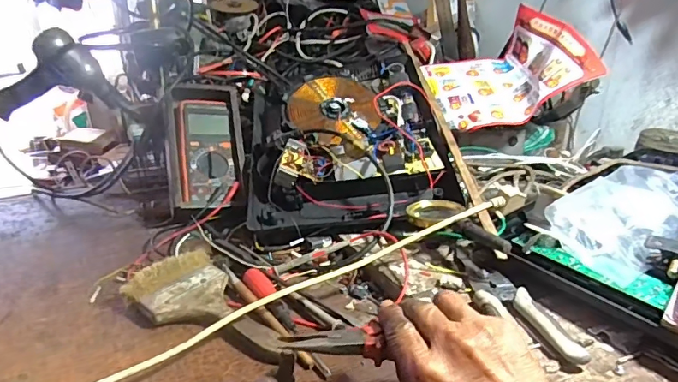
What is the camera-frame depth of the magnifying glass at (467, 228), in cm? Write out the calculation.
Edge pixels: (405, 212), (511, 245)
Actual size across the view ≈ 12.6 cm
Size in pixels = √((511 - 405)² + (245 - 212)²) = 111 px
Focal length ≈ 480 px
Distance = focal length × actual size / size in pixels = 480 × 12.6 / 111 = 54.5 cm
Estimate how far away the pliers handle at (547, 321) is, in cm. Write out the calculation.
Edge pixels: (515, 293), (585, 364)
Actual size across the view ≈ 8.9 cm
Size in pixels = √((585 - 515)² + (364 - 293)²) = 100 px
Distance = focal length × actual size / size in pixels = 480 × 8.9 / 100 = 42.7 cm
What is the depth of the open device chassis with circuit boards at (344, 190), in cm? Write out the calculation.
Edge pixels: (249, 177), (456, 176)
Actual size across the view ≈ 31.7 cm
Size in pixels = √((456 - 249)² + (177 - 176)²) = 207 px
Distance = focal length × actual size / size in pixels = 480 × 31.7 / 207 = 73.5 cm
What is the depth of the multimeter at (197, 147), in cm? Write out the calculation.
Edge pixels: (205, 101), (209, 208)
Actual size across the view ≈ 15.6 cm
Size in pixels = √((209 - 205)² + (208 - 101)²) = 107 px
Distance = focal length × actual size / size in pixels = 480 × 15.6 / 107 = 70.0 cm
